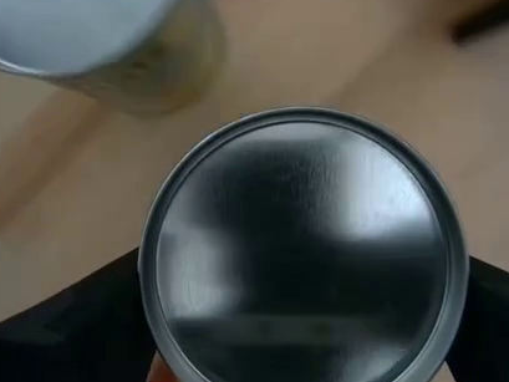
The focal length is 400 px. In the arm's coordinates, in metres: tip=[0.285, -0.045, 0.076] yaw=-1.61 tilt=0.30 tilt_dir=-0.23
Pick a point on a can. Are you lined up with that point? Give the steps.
Can: pixel (305, 259)
Spot straight below the gripper: (300, 260)
Error right in the picture ~ -0.004 m
Error up in the picture ~ 0.008 m
Picture right, in the arm's axes = (cos(yaw), sin(yaw)) = (cos(-1.61), sin(-1.61)) = (-0.039, -0.999)
Picture up, in the arm's axes = (-sin(yaw), cos(yaw)) = (0.999, -0.039)
Move = error right * picture right + error up * picture up = -0.004 * (-0.039, -0.999) + 0.008 * (0.999, -0.039) = (0.008, 0.004) m
Target = tip + move = (0.285, -0.045) + (0.008, 0.004) = (0.293, -0.041) m
Length of the move = sqrt(0.008**2 + 0.004**2) = 0.009 m
Lined up (within 0.02 m)? 0.009 < 0.02, so yes
